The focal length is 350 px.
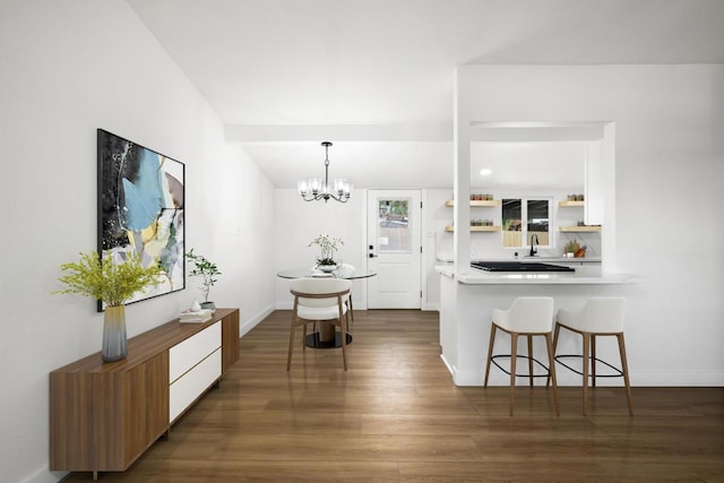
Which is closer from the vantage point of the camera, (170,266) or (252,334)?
(170,266)

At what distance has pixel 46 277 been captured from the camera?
1711 millimetres

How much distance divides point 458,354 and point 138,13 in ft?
11.1

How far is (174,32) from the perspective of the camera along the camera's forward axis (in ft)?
8.38

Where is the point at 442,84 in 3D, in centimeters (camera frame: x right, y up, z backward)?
(72, 139, -313)

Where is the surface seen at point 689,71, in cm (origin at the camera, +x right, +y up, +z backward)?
(266, 138, -288)

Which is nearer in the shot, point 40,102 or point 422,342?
point 40,102

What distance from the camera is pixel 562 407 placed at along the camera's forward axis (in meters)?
2.50

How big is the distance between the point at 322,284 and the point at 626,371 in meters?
2.38

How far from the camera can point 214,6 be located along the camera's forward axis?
232 centimetres

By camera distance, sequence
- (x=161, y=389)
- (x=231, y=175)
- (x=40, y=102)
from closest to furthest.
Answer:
(x=40, y=102) → (x=161, y=389) → (x=231, y=175)

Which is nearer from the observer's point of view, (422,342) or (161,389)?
(161,389)

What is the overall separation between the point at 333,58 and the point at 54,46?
5.69 ft

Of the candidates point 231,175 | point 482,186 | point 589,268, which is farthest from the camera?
point 482,186

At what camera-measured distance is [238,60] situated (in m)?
2.86

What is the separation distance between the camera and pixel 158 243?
2.58 meters

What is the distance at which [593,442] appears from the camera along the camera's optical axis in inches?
81.4

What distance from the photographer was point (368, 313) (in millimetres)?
5551

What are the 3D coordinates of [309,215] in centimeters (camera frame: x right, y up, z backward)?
(-87, 43, -583)

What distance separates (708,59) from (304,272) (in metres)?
4.13

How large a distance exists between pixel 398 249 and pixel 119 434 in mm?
4606

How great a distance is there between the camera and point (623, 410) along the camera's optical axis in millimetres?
2465

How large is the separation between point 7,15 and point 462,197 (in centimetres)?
275
